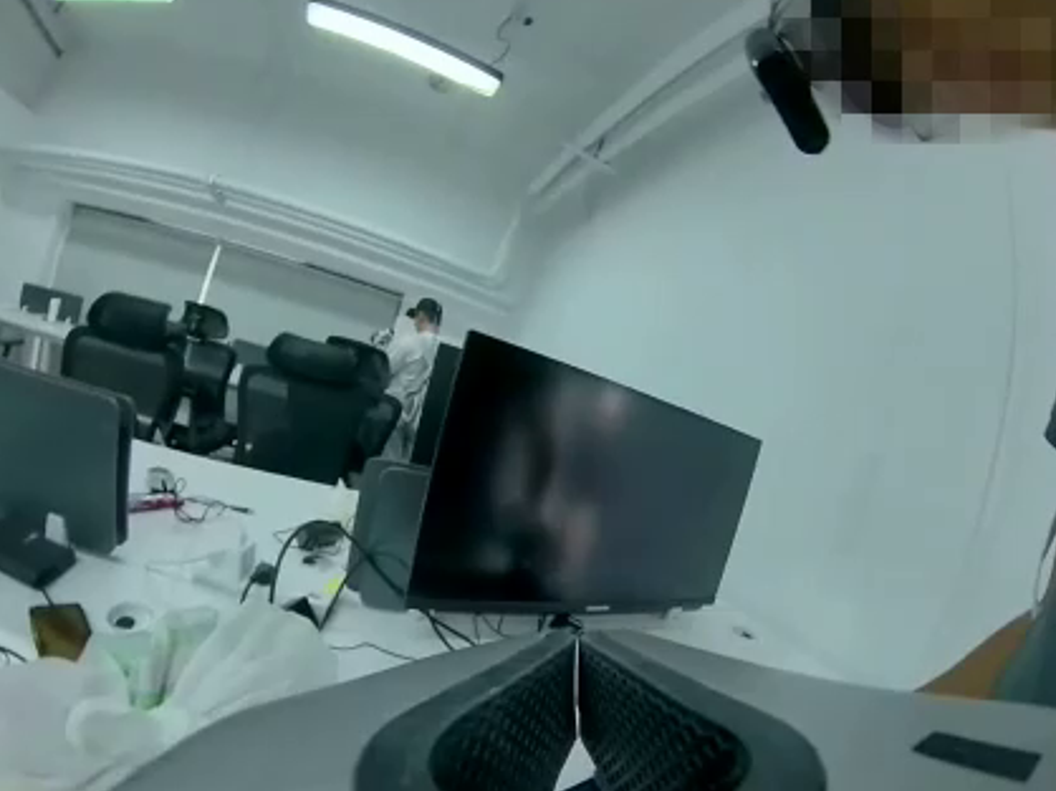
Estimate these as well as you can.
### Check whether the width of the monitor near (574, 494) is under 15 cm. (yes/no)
No

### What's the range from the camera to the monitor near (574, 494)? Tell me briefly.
Estimated at 54 cm.

